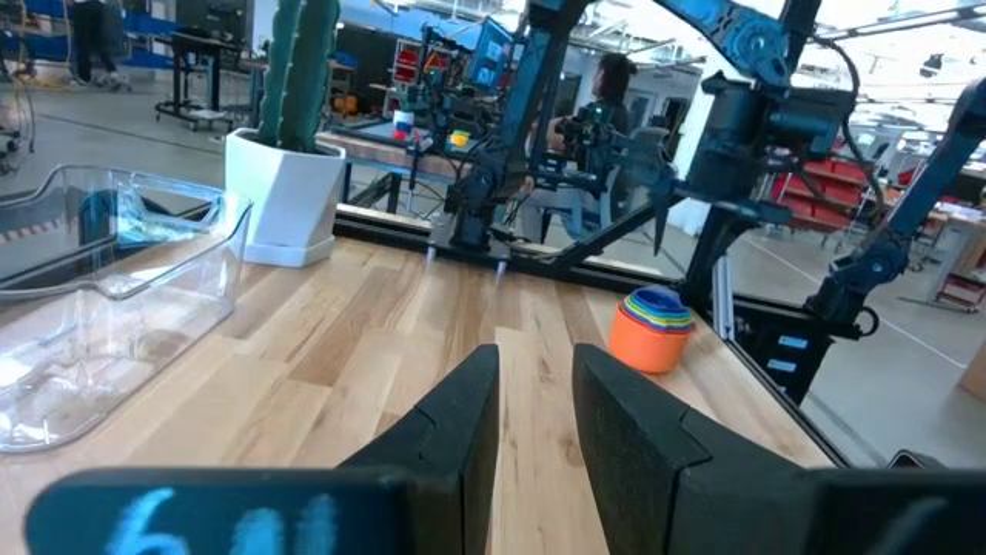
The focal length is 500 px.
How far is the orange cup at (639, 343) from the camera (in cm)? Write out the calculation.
Actual span ~ 7.8 cm
Edges: (610, 333), (680, 358)
Span in the image = sqrt((680 - 610)**2 + (358 - 333)**2) = 74 px
Distance from the camera = focal length * actual span / span in the image = 500 * 7.8 / 74 = 52.7 cm
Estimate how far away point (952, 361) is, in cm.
369.1
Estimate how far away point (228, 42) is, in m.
4.720
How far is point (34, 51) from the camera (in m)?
4.245
